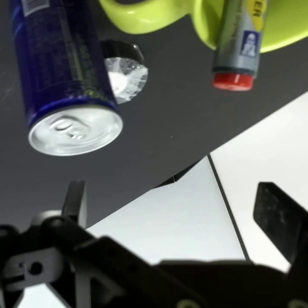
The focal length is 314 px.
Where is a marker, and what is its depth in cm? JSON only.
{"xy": [237, 42], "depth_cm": 13.7}
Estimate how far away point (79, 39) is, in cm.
18.0
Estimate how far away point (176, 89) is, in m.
0.359
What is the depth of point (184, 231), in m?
1.134
